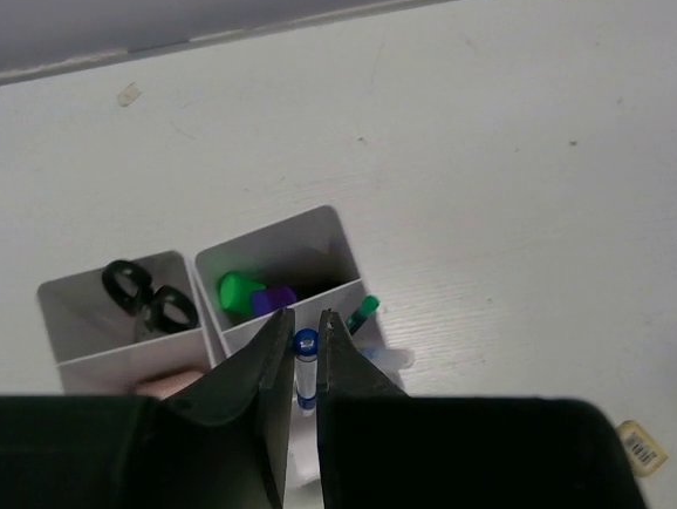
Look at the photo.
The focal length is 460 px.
What distance is the surface at <240, 54> from the camera at (mm)?
Answer:
522
is the surface at <403, 25> further away than 940 mm from cam
(yes/no)
Answer:
No
Less than 920 mm from the camera: is that where the surface at <491, 27> is? (yes/no)
Answer:
Yes
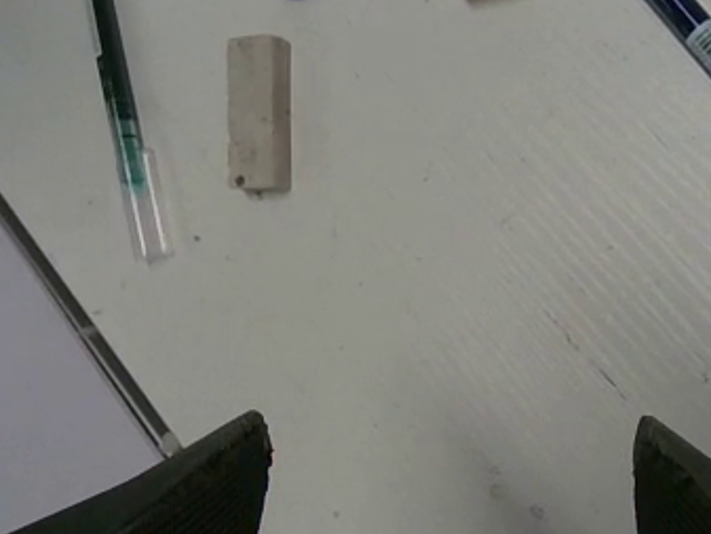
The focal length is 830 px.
What distance is the surface at <530, 277> from the camera at (mm)?
Answer:
267
is the surface at <226, 433> further away than 80 mm from cam
(yes/no)
Answer:
Yes
Less than 600 mm from the camera: is that where the surface at <30, 482> is? (yes/no)
Answer:
Yes
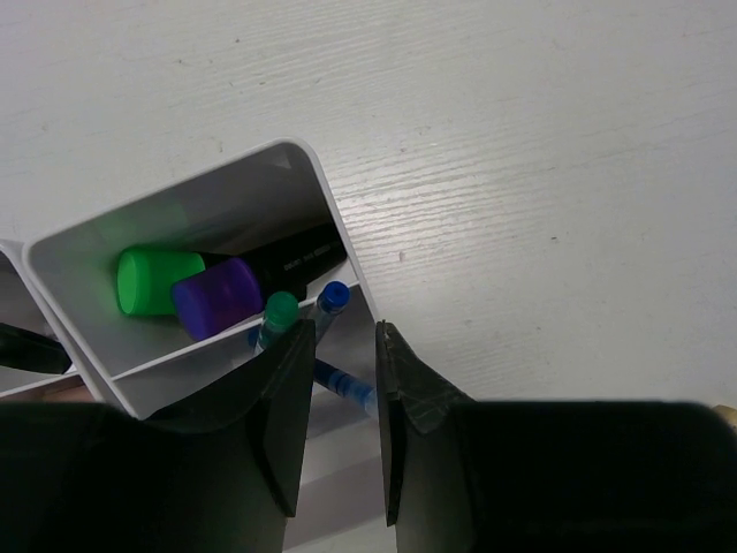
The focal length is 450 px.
What distance is the surface at <641, 414> from the camera at (mm)?
Answer:
34
is the surface at <167, 83> further away than 400 mm from cam
(yes/no)
Answer:
No
Less than 600 mm from the camera: is that where the surface at <700, 396> is? (yes/no)
Answer:
Yes
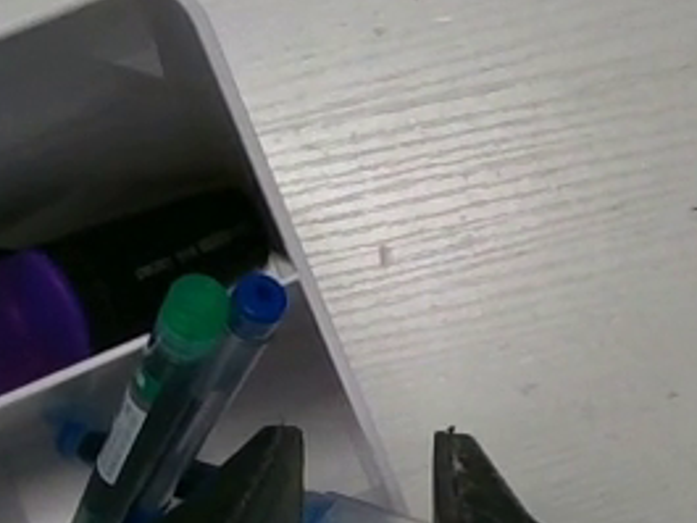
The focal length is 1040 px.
What distance is the surface at <46, 358> from the camera at (mm)?
Answer:
202
is the surface at <408, 151> further away than 100 mm from cam
(yes/no)
Answer:
Yes
Less than 220 mm from the camera: is that where the surface at <416, 450> is? (yes/no)
Answer:
No
